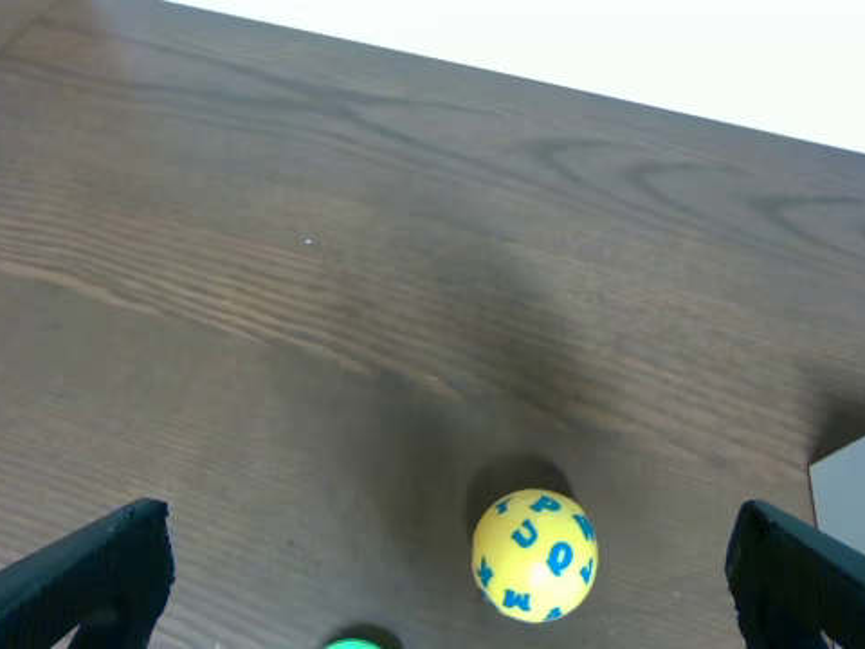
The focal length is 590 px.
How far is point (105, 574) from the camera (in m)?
0.08
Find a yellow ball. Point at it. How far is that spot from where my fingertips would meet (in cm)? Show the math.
Where the fingertips would meet: pixel (436, 533), depth ~ 9.5 cm
Yellow ball: pixel (536, 543), depth ~ 28.1 cm
Ahead = object depth - fingertip depth = 28.1 - 9.5 = 18.6 cm
Right of the fingertips ~ 4.6 cm
Down from the fingertips ~ 7.1 cm
Distance = sqrt(ahead**2 + right**2 + down**2) = sqrt(18.6**2 + 4.6**2 + 7.1**2) = 20.4 cm
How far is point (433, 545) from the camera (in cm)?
34.0
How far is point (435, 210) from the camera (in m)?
0.48
